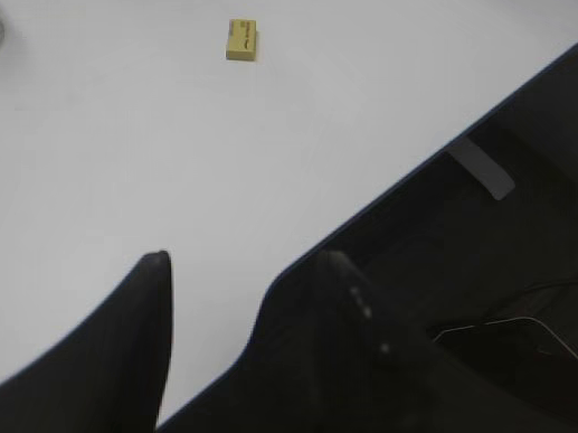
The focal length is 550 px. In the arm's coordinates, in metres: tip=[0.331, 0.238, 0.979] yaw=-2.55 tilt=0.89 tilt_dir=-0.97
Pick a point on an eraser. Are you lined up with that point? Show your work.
Eraser: pixel (243, 30)
Going straight down, the gripper lands at: (239, 396)
Error right in the picture ≈ 0.003 m
Error up in the picture ≈ 0.254 m
Picture right, in the arm's axes = (cos(yaw), sin(yaw)) = (cos(-2.55), sin(-2.55)) = (-0.830, -0.558)
Picture up, in the arm's axes = (-sin(yaw), cos(yaw)) = (0.558, -0.830)
Move = error right · picture right + error up · picture up = 0.003 · (-0.830, -0.558) + 0.254 · (0.558, -0.830) = (0.139, -0.212) m
Goal = tip + move = (0.331, 0.238) + (0.139, -0.212) = (0.470, 0.026) m
Distance to move = √(0.139² + (-0.212)²) = 0.254 m
Lined up (within 0.02 m)? 0.254 ≥ 0.02, so no
